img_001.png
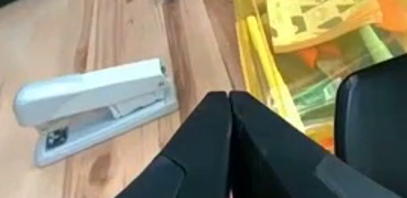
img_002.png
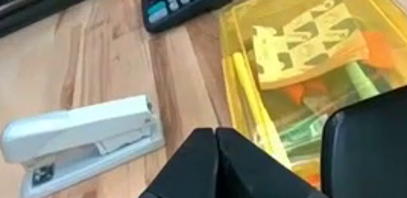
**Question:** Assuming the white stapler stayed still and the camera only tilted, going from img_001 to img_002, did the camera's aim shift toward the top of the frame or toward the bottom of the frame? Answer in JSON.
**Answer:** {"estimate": "toward the top of the frame"}

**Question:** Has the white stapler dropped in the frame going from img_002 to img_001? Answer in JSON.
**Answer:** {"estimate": "no"}

